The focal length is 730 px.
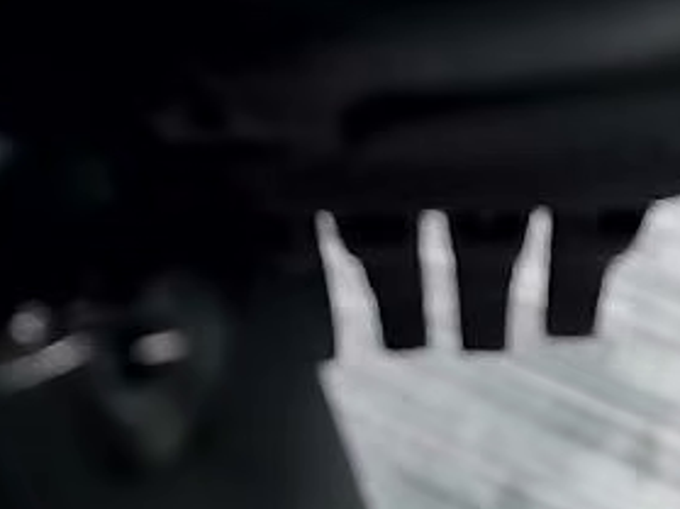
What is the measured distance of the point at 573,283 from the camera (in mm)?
104

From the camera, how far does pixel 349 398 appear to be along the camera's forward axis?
0.598 metres

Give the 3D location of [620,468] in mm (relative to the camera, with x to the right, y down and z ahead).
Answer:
(212, 162, 519)

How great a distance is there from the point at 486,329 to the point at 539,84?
0.075 metres

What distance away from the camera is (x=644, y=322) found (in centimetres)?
56.0

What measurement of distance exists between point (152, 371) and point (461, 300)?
60 millimetres

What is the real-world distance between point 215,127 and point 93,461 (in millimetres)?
30

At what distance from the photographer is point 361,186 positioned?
6.3 centimetres

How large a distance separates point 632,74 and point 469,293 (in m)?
0.064

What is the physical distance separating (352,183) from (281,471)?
31 millimetres

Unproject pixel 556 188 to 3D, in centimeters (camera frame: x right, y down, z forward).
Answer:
(1.9, -0.6, 6.2)

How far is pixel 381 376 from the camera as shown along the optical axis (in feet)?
1.965

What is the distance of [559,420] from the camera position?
546mm

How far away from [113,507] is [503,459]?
519 millimetres

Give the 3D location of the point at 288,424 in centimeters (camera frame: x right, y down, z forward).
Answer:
(-0.5, 1.8, 7.6)

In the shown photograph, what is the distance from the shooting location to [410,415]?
1.900 ft

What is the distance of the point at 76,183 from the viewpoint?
67mm

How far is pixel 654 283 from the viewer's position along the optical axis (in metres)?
0.572
